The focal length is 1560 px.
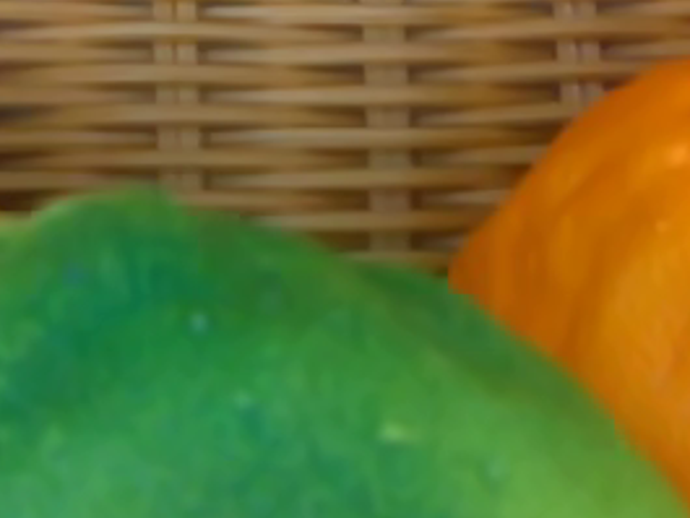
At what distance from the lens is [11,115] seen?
18.9 centimetres

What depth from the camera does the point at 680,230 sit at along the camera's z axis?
14.8 cm

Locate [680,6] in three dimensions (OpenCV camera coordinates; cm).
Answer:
(4.1, -3.1, 19.6)

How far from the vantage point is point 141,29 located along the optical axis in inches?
7.46

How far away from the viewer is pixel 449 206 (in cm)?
19.3

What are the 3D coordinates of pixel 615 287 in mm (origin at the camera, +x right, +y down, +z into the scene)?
(26, 3, 150)

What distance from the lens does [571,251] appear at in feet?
0.509

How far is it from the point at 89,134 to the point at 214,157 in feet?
0.050

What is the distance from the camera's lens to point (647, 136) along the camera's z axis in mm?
156

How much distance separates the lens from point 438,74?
193mm

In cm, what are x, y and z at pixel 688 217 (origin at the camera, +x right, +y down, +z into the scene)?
(3.2, -0.4, 14.8)

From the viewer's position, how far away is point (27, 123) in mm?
188

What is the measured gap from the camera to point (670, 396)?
0.146 metres
